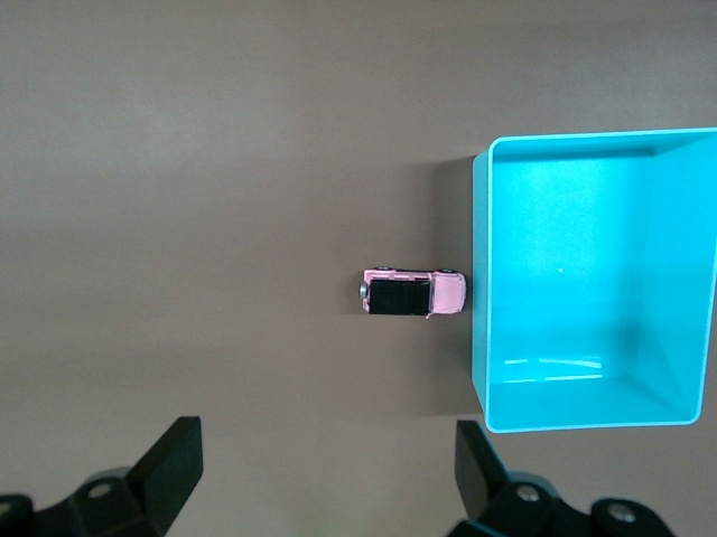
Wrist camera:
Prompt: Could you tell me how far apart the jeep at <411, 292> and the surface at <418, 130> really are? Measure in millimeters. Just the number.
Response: 177

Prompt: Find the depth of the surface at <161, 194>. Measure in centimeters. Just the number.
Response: 48.0

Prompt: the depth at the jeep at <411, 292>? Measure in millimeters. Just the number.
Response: 482

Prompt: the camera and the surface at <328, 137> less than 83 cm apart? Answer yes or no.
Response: yes

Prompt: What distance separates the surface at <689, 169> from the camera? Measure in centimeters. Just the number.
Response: 43.6

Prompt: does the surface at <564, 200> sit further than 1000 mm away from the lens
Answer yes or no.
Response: no

